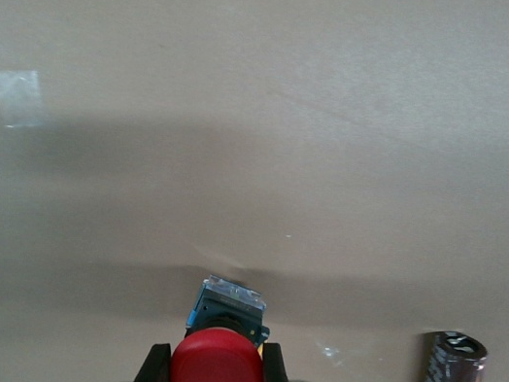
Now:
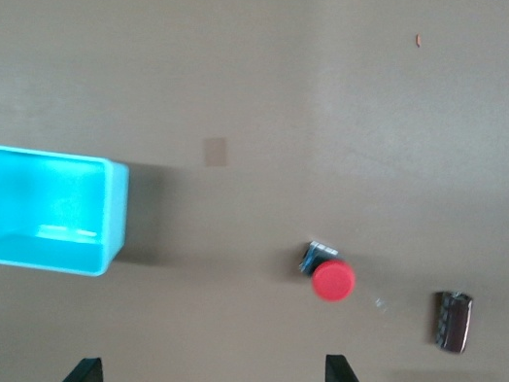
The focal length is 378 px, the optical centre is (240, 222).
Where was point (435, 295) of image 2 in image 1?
[423, 336]
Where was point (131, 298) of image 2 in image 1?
out of view
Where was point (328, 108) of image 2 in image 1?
[226, 6]
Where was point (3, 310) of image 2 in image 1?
out of view
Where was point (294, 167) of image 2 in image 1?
[170, 124]
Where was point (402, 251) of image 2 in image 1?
[368, 269]
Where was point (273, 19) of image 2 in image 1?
out of view
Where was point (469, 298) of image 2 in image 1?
[480, 349]
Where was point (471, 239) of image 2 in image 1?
[487, 247]
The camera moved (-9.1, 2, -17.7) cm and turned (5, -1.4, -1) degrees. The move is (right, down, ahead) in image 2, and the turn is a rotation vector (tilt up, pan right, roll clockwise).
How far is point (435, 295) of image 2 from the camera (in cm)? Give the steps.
Same point in image 1: (423, 336)
Lens distortion: small
With the camera's turn undone = (423, 336) rotated by (-5, 1.4, 1) degrees = (438, 378)
Parallax in y = 378 - 295 = 83 px
Pixels from centre = 378 - 222 = 156 px
Depth = (focal length · move down - pixels from centre · move ahead) / parallax = (378 · 2 - 156 · (-17.7)) / 83 = (756 - (-2761.2)) / 83 = 3517.2 / 83 = 42.4 cm
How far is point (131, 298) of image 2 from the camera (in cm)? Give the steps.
Same point in image 1: out of view, so can't triangulate
Estimated depth ≈ 42.6 cm
